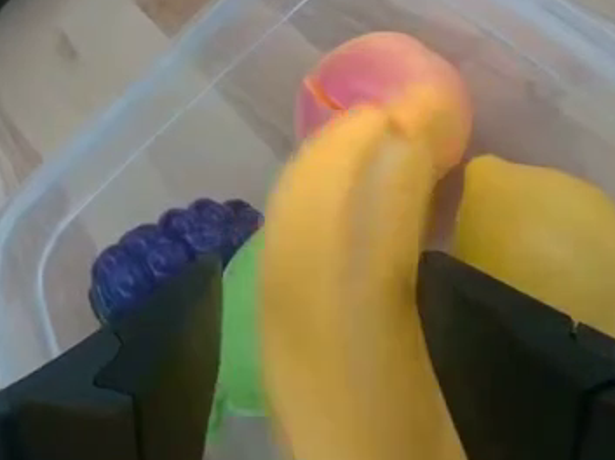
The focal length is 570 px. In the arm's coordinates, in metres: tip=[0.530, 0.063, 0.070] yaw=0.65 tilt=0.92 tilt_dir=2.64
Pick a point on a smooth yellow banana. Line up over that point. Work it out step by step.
Smooth yellow banana: pixel (361, 293)
Where the gripper would land: (321, 272)
Error right in the picture: about 0.006 m
Error up in the picture: about -0.003 m
Picture right, in the arm's axes = (cos(yaw), sin(yaw)) = (cos(0.65), sin(0.65)) = (0.796, 0.605)
Picture up, in the arm's axes = (-sin(yaw), cos(yaw)) = (-0.605, 0.796)
Move = error right * picture right + error up * picture up = 0.006 * (0.796, 0.605) + (-0.003) * (-0.605, 0.796) = (0.007, 0.001) m
Goal = tip + move = (0.530, 0.063) + (0.007, 0.001) = (0.537, 0.064) m
Length of the move = sqrt(0.007^2 + 0.001^2) = 0.007 m
Already lined up (within 0.02 m)? 0.007 < 0.02, so yes
